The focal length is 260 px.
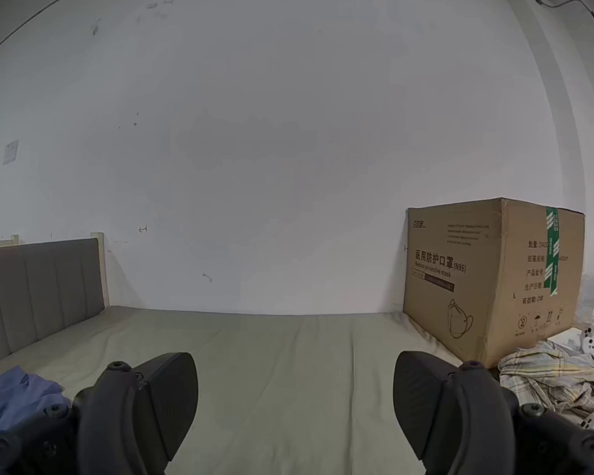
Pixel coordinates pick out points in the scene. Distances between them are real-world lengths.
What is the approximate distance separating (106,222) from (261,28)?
4.268 feet

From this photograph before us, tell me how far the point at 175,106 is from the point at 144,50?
0.518 metres

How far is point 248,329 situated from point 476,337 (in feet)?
2.618

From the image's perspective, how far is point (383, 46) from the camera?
1.067 m

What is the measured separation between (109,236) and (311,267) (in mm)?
1035

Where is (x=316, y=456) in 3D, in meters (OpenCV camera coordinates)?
(0.035, 0.382, 0.338)

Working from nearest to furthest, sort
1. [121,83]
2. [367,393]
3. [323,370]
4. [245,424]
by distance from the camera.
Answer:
1. [245,424]
2. [367,393]
3. [323,370]
4. [121,83]

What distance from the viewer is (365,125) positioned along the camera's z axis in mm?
1093

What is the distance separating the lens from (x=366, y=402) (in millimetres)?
492

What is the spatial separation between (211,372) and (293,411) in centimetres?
26.5

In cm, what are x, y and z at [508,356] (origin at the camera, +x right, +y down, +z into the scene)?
(59.6, 32.6, 50.0)

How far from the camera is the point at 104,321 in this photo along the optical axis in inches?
34.08

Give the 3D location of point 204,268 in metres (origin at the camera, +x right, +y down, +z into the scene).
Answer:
(-0.422, 0.140, 1.107)

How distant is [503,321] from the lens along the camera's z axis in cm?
54.5

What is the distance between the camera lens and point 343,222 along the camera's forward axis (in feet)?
3.663

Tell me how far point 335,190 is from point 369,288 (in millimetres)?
475

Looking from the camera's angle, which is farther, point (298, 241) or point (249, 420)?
point (298, 241)

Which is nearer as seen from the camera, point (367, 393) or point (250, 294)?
point (367, 393)

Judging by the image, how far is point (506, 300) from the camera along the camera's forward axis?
0.542 m

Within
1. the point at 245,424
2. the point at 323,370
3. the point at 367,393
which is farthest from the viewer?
the point at 323,370

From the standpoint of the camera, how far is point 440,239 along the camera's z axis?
860 mm

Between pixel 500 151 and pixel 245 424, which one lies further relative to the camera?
pixel 500 151

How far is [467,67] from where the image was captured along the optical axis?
106.4 cm
